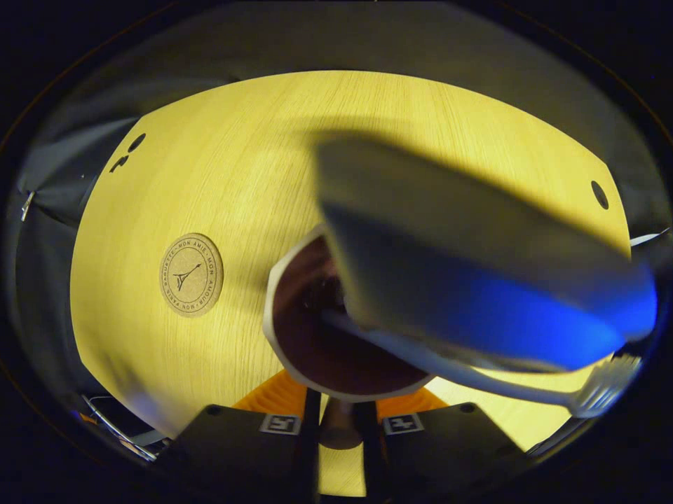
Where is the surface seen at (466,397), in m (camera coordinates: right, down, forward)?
(0.126, 0.158, 0.145)

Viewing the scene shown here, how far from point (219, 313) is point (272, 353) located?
66 mm

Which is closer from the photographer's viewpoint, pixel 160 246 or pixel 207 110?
pixel 160 246

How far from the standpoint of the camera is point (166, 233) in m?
0.21

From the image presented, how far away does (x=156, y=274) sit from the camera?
7.92 inches

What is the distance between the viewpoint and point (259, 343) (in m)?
0.18

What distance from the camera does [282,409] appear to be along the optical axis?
7.3cm

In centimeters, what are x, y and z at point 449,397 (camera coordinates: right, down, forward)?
(10.5, 15.2, 14.7)

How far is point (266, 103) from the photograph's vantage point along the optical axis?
0.772 ft

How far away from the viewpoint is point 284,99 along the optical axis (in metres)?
0.23

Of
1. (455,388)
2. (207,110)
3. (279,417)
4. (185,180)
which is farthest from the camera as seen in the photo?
(207,110)

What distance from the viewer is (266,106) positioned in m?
0.23

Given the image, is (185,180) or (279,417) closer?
(279,417)

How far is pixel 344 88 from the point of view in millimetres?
227

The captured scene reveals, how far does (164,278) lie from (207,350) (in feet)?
0.34

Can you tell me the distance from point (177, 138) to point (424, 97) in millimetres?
369

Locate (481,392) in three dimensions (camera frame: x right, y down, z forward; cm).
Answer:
(14.3, 15.5, 14.4)

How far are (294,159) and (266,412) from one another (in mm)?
232

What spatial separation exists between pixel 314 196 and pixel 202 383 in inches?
10.09

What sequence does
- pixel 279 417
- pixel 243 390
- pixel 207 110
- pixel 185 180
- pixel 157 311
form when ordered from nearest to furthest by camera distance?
pixel 279 417 → pixel 243 390 → pixel 157 311 → pixel 185 180 → pixel 207 110

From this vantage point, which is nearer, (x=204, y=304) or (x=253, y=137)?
(x=204, y=304)

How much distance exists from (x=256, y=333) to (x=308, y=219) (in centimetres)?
12.5

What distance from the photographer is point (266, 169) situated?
21.0 centimetres
